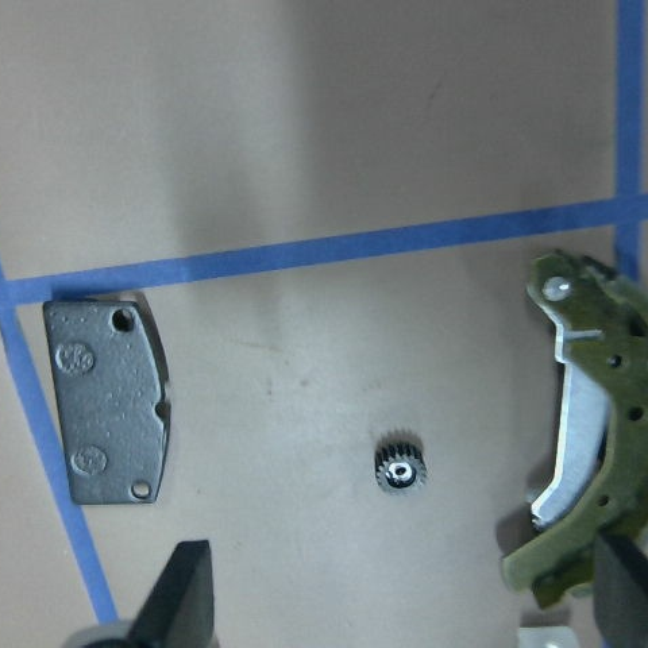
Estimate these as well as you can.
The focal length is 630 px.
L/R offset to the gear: right by 0.9 centimetres
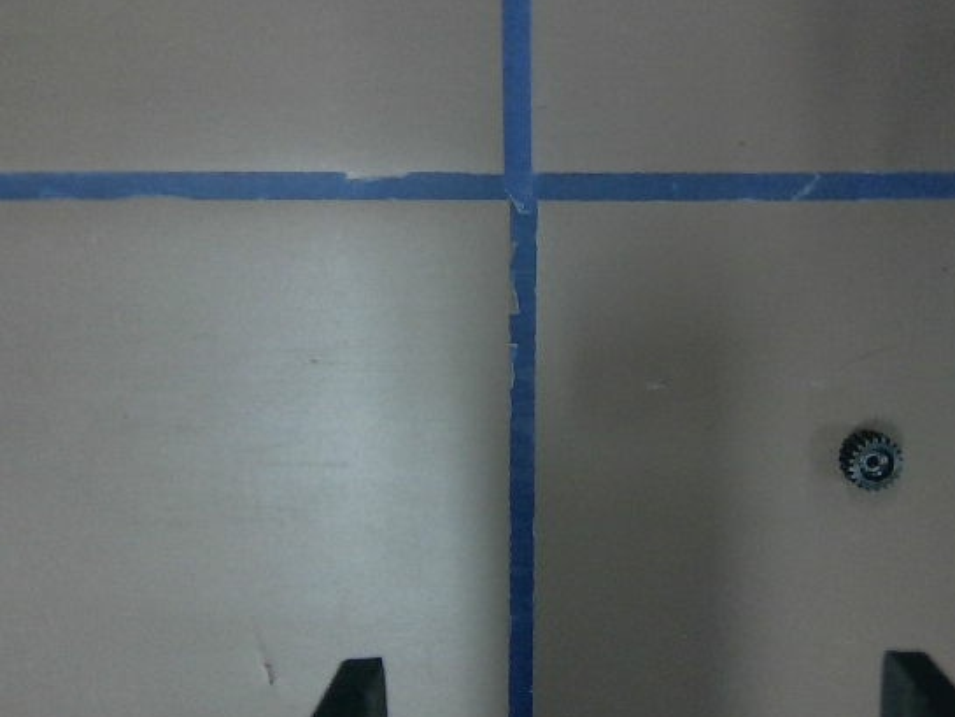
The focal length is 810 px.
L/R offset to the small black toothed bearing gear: right by 10.3 centimetres
